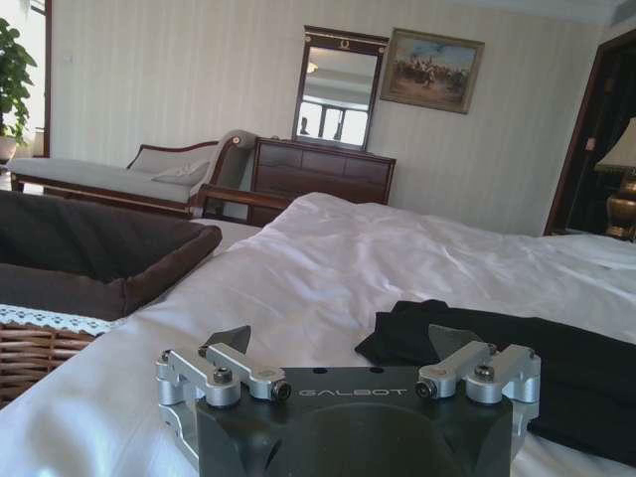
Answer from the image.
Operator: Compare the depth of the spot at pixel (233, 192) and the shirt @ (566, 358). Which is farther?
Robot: The spot at pixel (233, 192).
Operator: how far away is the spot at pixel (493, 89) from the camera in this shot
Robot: 339.3 cm.
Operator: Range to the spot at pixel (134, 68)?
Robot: 354.5 cm.
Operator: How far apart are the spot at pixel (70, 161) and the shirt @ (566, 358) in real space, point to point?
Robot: 400.2 cm.
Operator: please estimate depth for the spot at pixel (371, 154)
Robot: 321.6 cm.
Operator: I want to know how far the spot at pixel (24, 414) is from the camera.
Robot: 20.6 cm.
